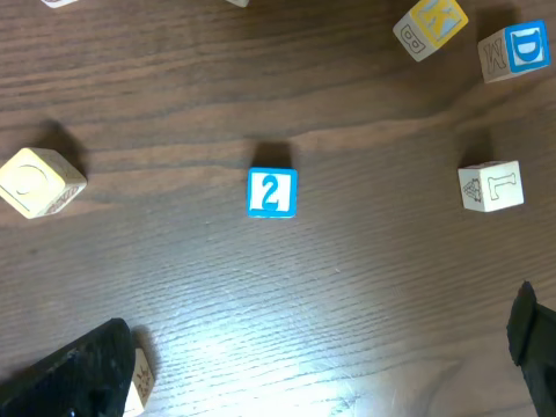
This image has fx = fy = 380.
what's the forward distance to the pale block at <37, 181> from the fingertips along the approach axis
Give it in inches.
4.8 inches.
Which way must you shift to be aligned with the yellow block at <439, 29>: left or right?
Right.
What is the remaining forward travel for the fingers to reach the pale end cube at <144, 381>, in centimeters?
10.2 centimeters.
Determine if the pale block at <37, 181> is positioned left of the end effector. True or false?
True.
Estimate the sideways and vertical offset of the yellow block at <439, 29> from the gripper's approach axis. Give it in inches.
Right: 3.1 inches; up: 3.0 inches.
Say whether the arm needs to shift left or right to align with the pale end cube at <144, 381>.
Left.
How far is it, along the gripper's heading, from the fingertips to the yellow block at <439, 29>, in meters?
0.191 meters.
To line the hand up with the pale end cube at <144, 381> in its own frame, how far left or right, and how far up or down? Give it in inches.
Left: 4.4 inches; down: 5.3 inches.
